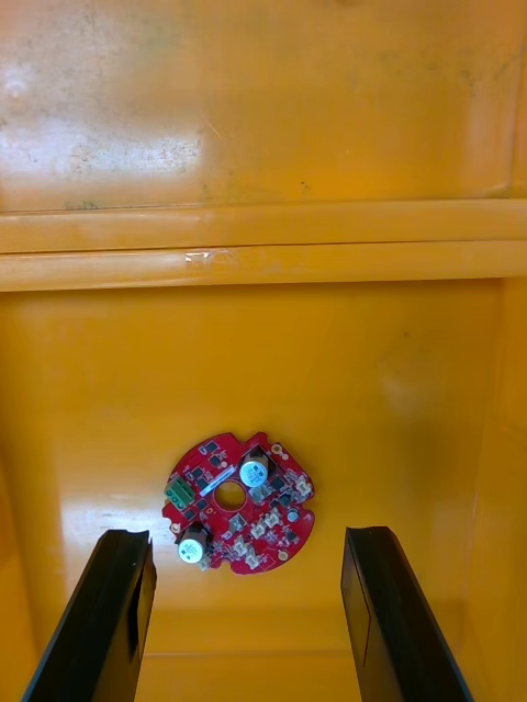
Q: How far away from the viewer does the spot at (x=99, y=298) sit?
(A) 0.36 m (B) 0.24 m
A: (B)
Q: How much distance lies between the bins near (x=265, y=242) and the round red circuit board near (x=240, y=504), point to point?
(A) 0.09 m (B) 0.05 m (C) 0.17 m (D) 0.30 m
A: (C)
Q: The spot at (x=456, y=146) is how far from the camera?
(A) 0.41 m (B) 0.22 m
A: (B)
